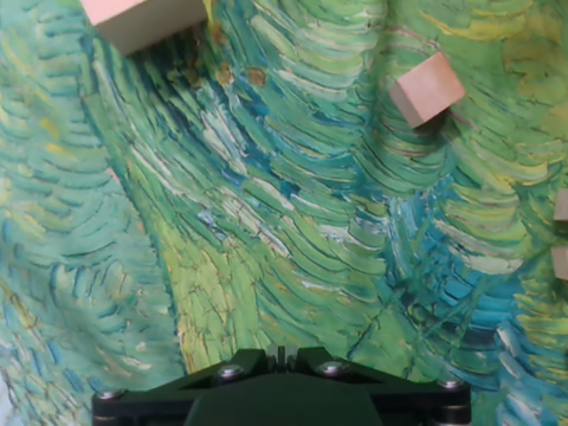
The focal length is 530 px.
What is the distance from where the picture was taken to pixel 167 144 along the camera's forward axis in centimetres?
34.6

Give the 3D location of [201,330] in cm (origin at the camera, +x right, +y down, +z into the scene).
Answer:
(-5.3, 7.6, 34.6)

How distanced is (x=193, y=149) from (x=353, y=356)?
16.8 centimetres

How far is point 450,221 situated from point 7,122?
0.955 ft

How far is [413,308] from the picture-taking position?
1.136 feet

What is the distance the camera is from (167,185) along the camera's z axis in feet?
1.135

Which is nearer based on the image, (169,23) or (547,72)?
(169,23)

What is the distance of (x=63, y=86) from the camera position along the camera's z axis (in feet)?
1.129

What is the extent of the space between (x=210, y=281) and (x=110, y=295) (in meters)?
0.063

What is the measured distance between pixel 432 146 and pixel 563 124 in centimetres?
8.6

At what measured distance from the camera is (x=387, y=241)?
0.346 metres

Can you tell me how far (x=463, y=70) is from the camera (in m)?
0.347

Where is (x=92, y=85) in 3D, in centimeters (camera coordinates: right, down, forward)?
(-12.2, -8.2, 34.5)

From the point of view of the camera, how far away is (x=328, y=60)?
344mm

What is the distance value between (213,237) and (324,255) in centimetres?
7.3

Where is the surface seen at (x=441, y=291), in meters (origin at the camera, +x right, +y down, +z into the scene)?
(0.103, 0.051, 0.347)

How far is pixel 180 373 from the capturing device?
0.341 metres

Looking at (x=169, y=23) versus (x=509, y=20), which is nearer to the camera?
(x=169, y=23)

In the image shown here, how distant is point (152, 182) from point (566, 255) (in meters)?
0.265

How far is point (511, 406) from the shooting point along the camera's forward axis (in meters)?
0.345
